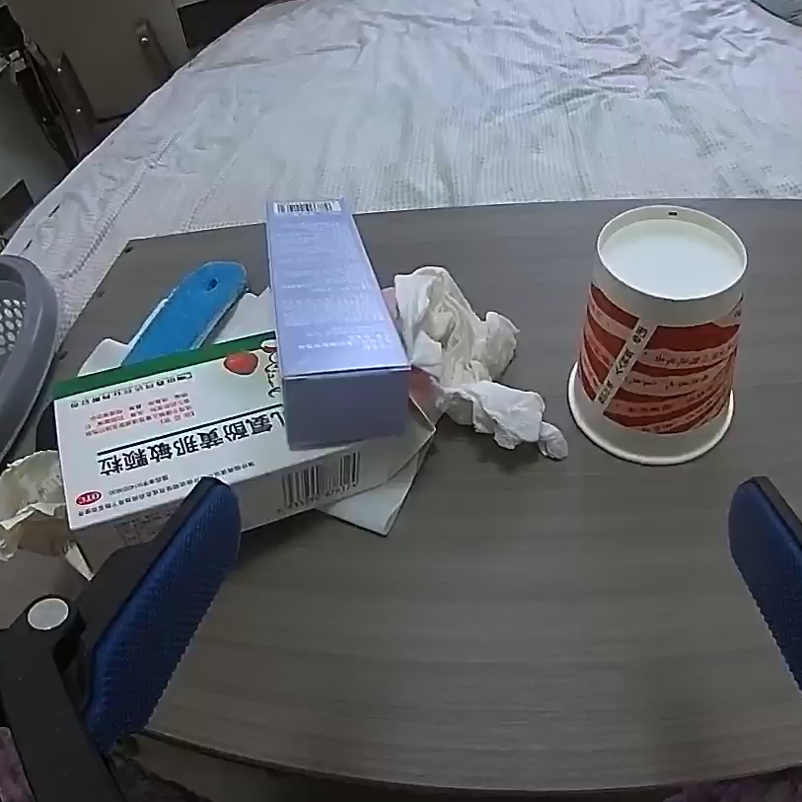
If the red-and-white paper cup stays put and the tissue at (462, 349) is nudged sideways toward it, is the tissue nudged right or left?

right

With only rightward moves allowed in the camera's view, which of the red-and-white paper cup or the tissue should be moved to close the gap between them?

the tissue

